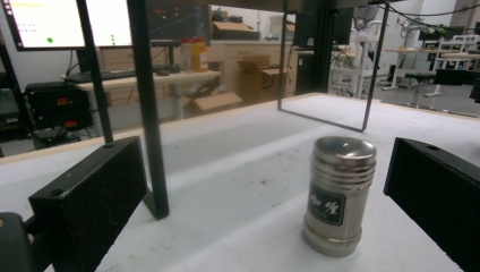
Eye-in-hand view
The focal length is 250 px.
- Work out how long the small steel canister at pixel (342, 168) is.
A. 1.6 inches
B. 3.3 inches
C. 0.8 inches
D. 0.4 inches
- B.
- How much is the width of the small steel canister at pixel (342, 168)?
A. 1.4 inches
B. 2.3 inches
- A.
